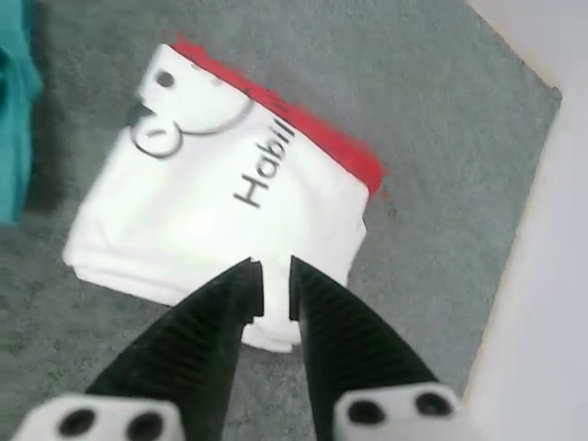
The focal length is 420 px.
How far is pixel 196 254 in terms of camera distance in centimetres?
24.6

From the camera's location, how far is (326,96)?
32.9 centimetres

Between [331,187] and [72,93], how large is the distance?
171 mm

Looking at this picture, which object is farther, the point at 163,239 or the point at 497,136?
the point at 497,136

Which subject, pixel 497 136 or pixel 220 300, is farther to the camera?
pixel 497 136

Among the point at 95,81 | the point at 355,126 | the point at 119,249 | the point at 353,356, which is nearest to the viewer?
the point at 353,356

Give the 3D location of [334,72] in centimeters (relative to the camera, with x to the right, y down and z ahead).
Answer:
(3.6, -11.3, 33.0)

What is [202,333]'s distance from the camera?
3.94 inches

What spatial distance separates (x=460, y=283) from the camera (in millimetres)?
415

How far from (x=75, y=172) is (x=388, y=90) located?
0.819 ft

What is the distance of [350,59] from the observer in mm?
336

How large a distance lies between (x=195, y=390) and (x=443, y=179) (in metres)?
0.358

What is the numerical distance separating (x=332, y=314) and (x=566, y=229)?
40.5cm

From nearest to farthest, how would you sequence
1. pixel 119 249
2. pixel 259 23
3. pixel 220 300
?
pixel 220 300, pixel 119 249, pixel 259 23

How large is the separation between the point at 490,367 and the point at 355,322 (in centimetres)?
39.5

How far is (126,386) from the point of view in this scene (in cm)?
8.3

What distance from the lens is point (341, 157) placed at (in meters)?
0.300

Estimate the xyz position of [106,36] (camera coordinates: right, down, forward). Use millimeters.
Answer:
(-111, -109, 254)

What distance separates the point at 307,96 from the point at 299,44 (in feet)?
0.124

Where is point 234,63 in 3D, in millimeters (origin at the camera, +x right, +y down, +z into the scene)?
(-38, -106, 292)

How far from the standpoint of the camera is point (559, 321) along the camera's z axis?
392 mm

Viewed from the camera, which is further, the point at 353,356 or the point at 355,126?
the point at 355,126

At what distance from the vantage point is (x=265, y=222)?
10.55 inches
